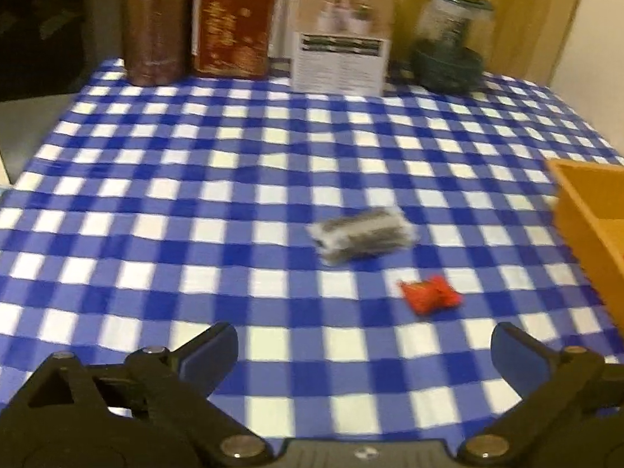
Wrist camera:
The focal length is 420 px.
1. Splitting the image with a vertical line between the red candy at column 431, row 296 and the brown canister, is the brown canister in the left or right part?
left
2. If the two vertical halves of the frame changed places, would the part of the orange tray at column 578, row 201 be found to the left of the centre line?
yes
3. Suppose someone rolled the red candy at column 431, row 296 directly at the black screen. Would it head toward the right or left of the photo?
left
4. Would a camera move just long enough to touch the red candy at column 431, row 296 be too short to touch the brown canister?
yes
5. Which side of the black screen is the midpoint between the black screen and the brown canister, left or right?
right
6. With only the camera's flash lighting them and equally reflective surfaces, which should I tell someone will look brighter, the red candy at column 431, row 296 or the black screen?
the red candy
